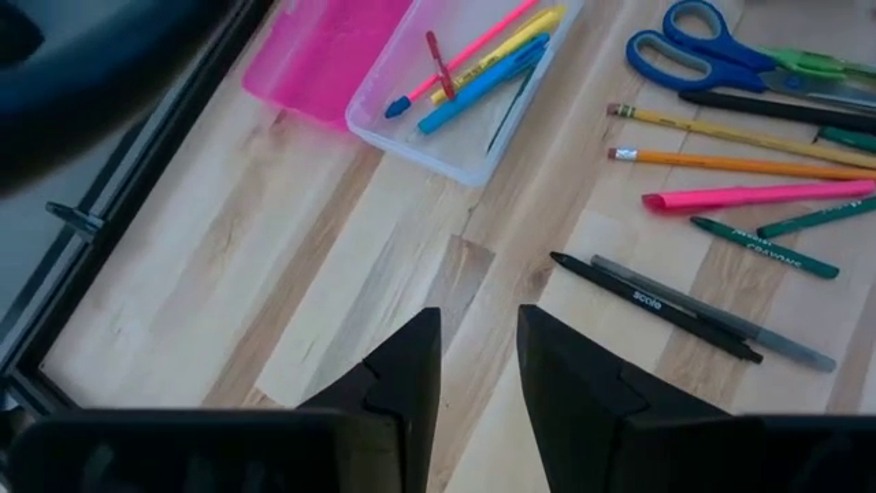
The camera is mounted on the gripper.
**Should the TCP slide left or right to align with the pink highlighter at (741, 196)?
(A) left
(B) right**
B

**Please say if the grey pen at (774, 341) is on the left or right of the tool.
(A) left
(B) right**
B

**From the tips of the fingers, how far forward along the approach axis is the pink highlighter at (741, 196)?
(A) 42.1 cm
(B) 19.7 cm**
B

**I need the approach-axis distance from the fingertips to the red pencil.
(A) 34.8 cm
(B) 351.5 cm
(C) 162.5 cm
(D) 75.2 cm**
A

**how much do we shift the wrist sideways to center the fingers on the red pencil
(A) 2.1 cm right
(B) 2.1 cm left**
B

**Find how much the red pencil is above or below the end effector axis, per the wrist camera.
(A) 10.3 cm up
(B) 10.3 cm down**
A

**you need to point at the grey pen - up or down in your camera picture?
(A) down
(B) up**
A

